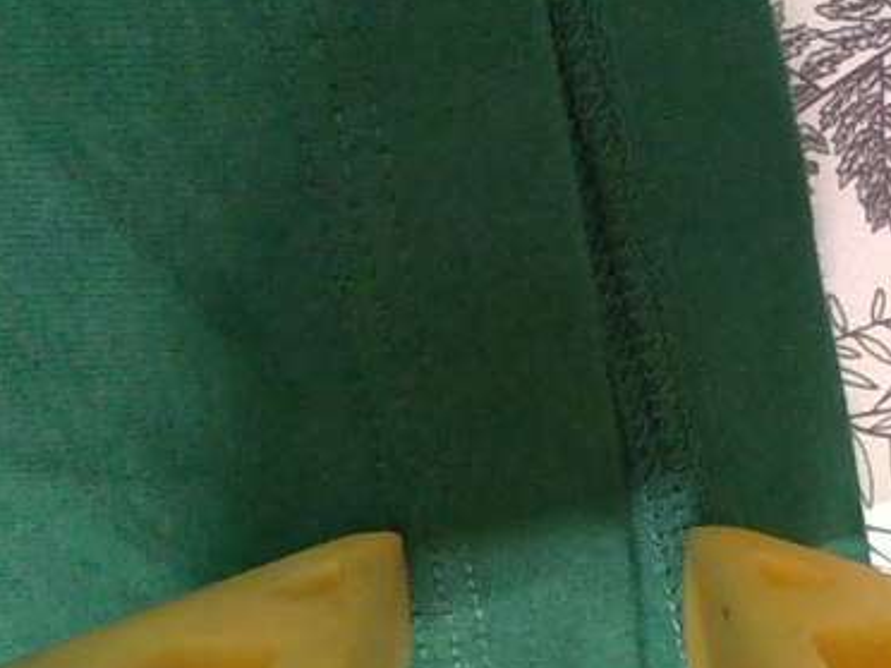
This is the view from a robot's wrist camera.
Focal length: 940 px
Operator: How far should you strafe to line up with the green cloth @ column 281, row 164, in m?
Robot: left: 0.023 meters
